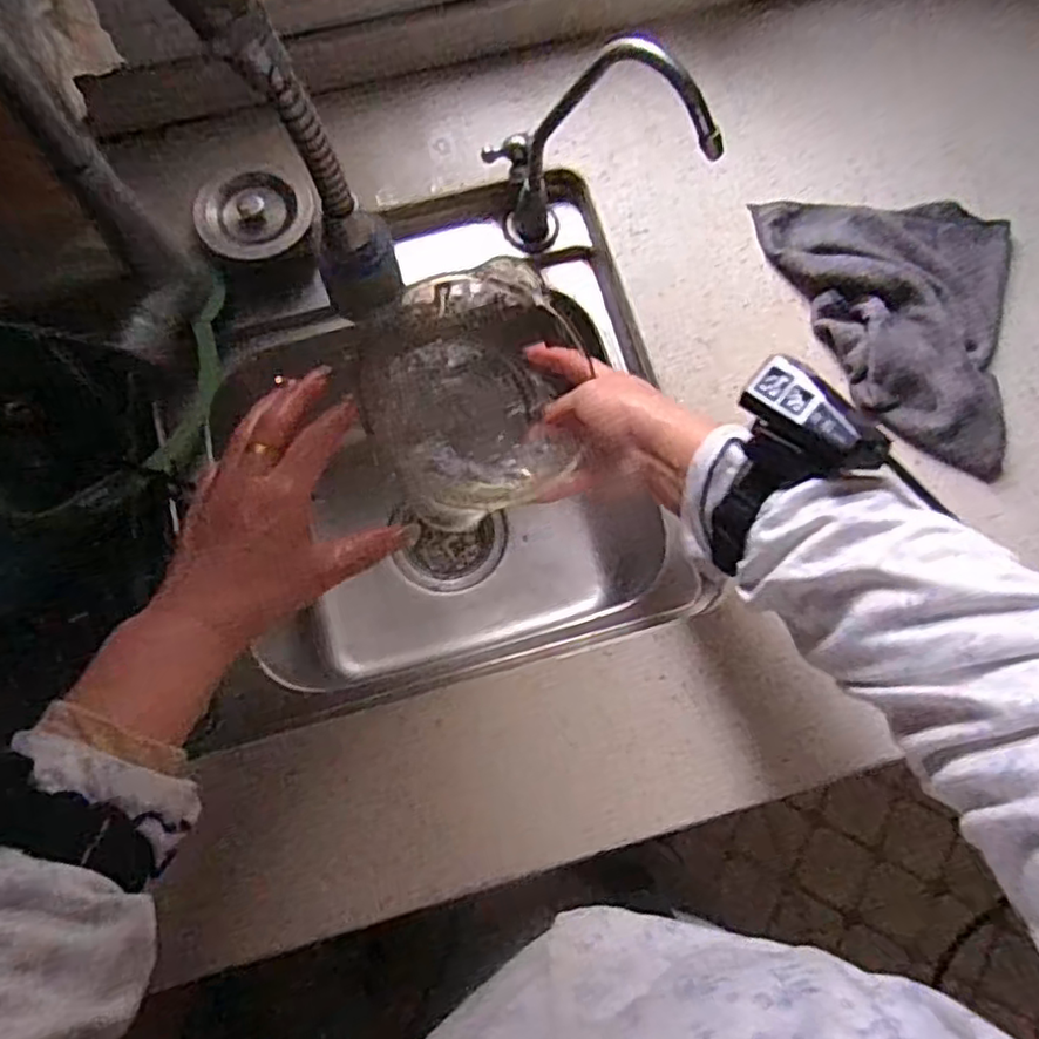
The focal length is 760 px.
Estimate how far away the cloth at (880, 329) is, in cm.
53.4
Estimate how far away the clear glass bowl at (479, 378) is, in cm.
50.6
